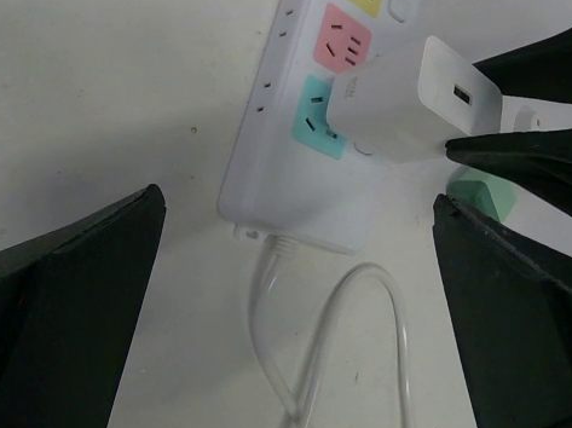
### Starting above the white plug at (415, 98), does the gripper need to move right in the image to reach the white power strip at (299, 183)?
no

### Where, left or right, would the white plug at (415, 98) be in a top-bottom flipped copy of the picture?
right

